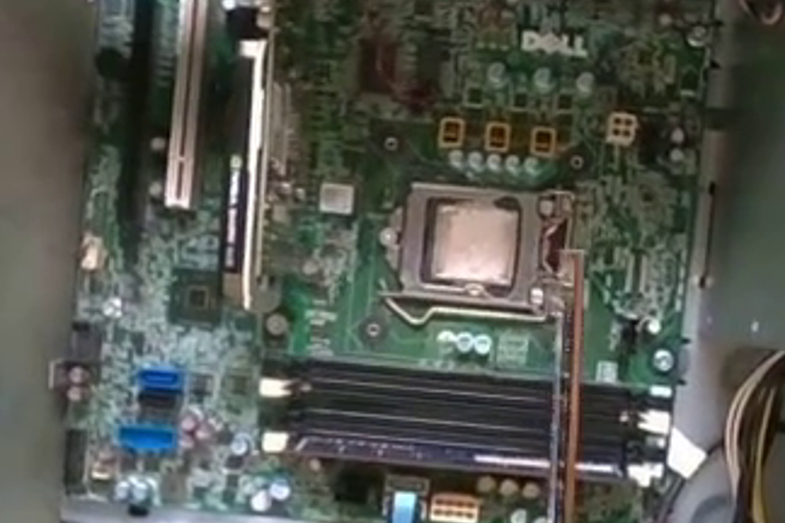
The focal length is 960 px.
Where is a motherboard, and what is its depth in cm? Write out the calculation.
Pixel: (354, 161)
Edges: (91, 169), (690, 240)
Size in pixels = sqrt((690 - 91)^2 + (240 - 169)^2) = 603 px
Real size ≈ 24.3 cm
Depth = focal length * real size / size in pixels = 960 * 24.3 / 603 = 38.7 cm
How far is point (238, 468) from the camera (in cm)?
39.1
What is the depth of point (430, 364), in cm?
39.0
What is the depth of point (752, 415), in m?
0.389
